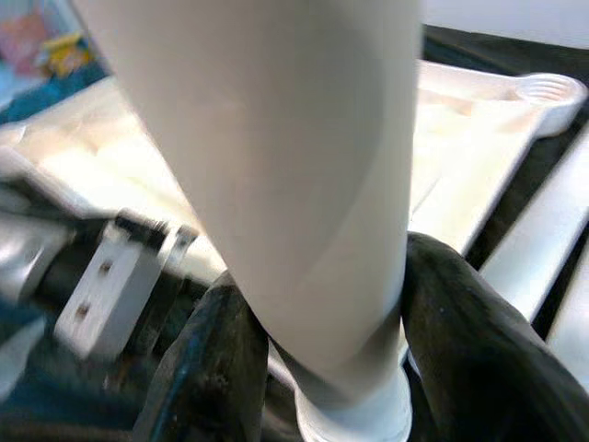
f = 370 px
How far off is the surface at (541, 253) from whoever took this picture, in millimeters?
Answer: 278
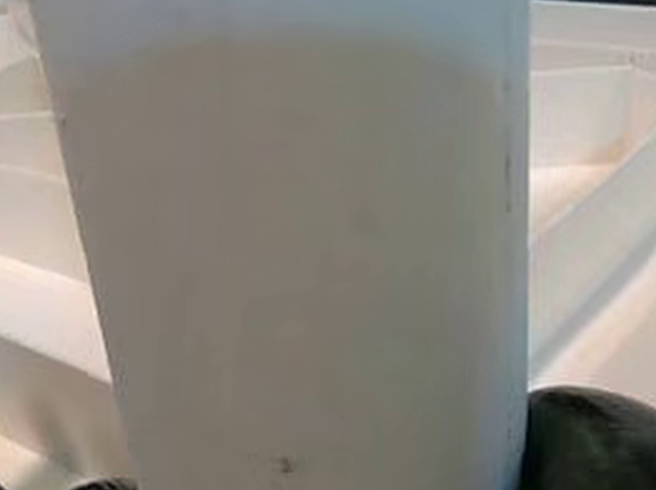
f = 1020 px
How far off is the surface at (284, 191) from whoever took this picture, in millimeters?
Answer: 70
